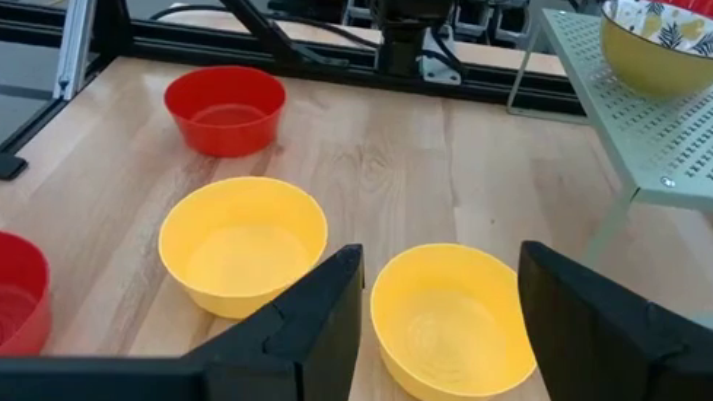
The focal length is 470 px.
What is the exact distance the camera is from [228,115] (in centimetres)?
53.1

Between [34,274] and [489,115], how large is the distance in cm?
49.0

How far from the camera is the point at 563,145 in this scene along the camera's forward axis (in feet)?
1.831

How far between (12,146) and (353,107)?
0.347 m

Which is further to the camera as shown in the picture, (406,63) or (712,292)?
(406,63)

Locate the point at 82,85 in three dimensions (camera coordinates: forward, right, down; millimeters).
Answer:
(554, -312, -132)

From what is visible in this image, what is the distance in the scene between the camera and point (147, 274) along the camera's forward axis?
0.376 metres

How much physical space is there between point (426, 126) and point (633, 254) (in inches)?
10.32

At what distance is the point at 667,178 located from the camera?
296mm

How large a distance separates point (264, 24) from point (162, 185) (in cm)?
24.4

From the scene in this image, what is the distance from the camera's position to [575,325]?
77 millimetres

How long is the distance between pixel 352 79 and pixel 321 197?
8.52 inches

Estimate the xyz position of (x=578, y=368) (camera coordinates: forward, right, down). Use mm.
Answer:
(76, 37, 28)

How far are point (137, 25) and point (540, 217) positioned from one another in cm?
55.7

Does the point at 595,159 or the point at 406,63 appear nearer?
the point at 595,159

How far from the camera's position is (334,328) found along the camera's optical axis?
77mm

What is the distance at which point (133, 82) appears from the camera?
0.568 m

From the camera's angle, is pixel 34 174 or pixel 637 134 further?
pixel 34 174

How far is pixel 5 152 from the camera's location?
45.9cm

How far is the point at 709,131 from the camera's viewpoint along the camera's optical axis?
349 millimetres

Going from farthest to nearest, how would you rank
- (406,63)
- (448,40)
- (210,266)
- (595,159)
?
(448,40)
(406,63)
(595,159)
(210,266)

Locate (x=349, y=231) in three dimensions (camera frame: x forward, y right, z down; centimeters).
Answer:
(42.5, -0.6, 2.7)

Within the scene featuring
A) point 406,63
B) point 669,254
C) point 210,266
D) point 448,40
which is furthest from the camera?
point 448,40
